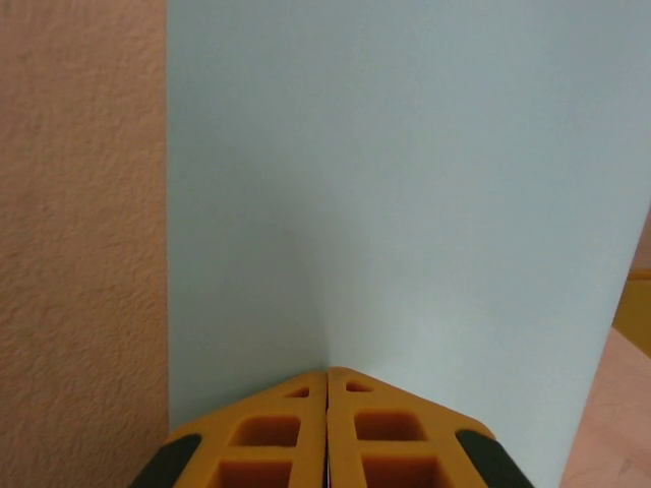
Straight-line distance, the spot at pixel <255, 123> to the spot at pixel <554, 95>?
A. 0.057 meters
B. 0.086 meters
B.

Straight-line distance, the spot at pixel <331, 175> to the spot at pixel <619, 282>?
A. 0.016 meters
B. 0.151 meters
C. 0.034 meters
D. 0.071 meters
B.

Straight-line distance, the spot at pixel <348, 235> to the spot at pixel <645, 211>?
A. 0.224 meters
B. 0.145 meters
B.

Which object lies further away from the lens, the spot at pixel <645, 211> or the spot at pixel <554, 95>?
A. the spot at pixel <554, 95>
B. the spot at pixel <645, 211>
B.

How far off is the spot at pixel <255, 123> from whoever took this picture?
A. 0.136 meters
B. 0.282 meters
C. 0.065 meters
D. 0.031 meters
C.

From where this photo was taken, how far away is the spot at pixel <619, 282>?
A. 0.075 meters
B. 0.162 meters
B.

I want to know how far the spot at pixel <348, 235> is from the camera.
A. 0.149 meters
B. 0.082 meters
B.

